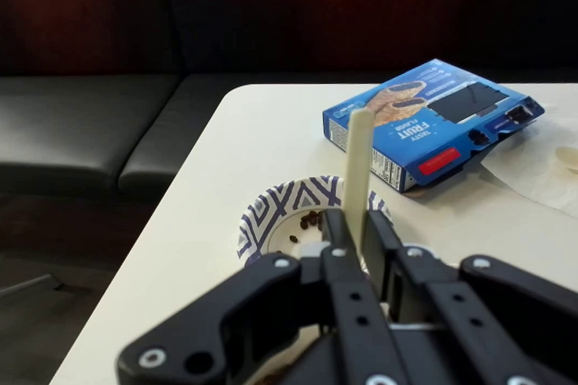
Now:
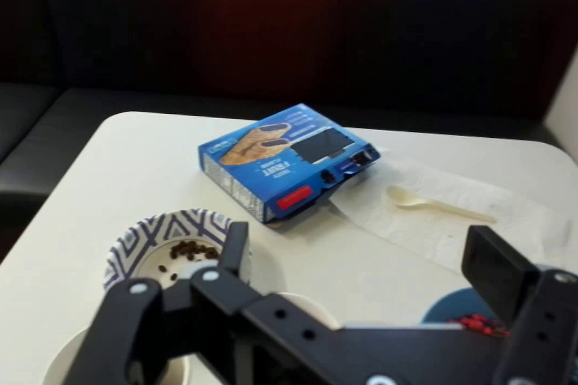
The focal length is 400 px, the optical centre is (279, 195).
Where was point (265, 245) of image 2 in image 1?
[405, 216]
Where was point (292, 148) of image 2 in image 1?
[430, 108]
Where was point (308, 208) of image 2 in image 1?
[455, 174]
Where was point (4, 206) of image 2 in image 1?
[139, 185]
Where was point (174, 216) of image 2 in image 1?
[303, 184]
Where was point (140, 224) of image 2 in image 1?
[269, 191]
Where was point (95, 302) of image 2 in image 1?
[228, 271]
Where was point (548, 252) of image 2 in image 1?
out of view
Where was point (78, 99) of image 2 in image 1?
[197, 84]
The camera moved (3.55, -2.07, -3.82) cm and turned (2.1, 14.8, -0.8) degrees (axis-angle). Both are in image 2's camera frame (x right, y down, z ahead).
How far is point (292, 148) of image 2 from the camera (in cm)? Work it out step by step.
Match in image 1: (430, 108)
Lens distortion: small
Corrected for the turn = (430, 108) rotated by (-2.1, -14.8, 0.8) degrees = (321, 129)
Disparity in x = 321 - 292 = 29 px
Pixels from centre = 321 - 279 = 42 px
Depth = (focal length * move right - pixels from centre * move ahead) / disparity = (400 * 3.55 - 42 * (-3.82)) / 29 = (1420 - (-160.44)) / 29 = 1580.44 / 29 = 54.5 cm
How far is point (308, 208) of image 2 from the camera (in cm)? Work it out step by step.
Match in image 1: (455, 174)
Lens distortion: small
Corrected for the turn = (455, 174) rotated by (-2.1, -14.8, 0.8) degrees = (342, 191)
Disparity in x = 342 - 308 = 34 px
Pixels from centre = 342 - 279 = 63 px
Depth = (focal length * move right - pixels from centre * move ahead) / disparity = (400 * 3.55 - 63 * (-3.82)) / 34 = (1420 - (-240.66)) / 34 = 1660.66 / 34 = 48.8 cm
